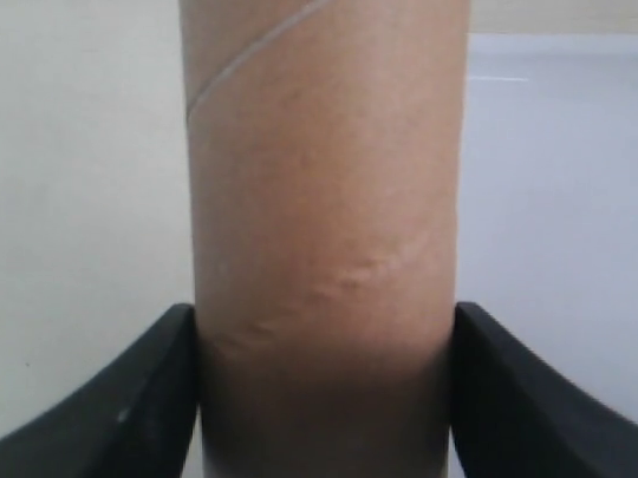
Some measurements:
Query: From the wrist camera view, how far is the tray at pixel x=575, y=228 from the fingertips?
Result: around 9.8 cm
Query: What planar nudge makes the fingers point straight at the tube at pixel x=327, y=169?
Result: 0.1 cm right / 4.7 cm up
